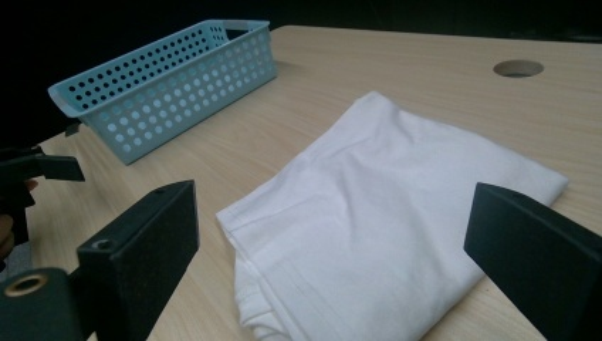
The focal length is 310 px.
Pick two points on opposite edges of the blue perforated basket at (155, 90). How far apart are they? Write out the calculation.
True span ≈ 27.0 cm
Opposite edges: (89, 125), (269, 48)
Span in the image = √((269 − 89)² + (125 − 48)²) = 196 px
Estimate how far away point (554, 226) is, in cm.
6.0
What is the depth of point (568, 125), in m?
0.270
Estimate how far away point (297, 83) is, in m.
0.476
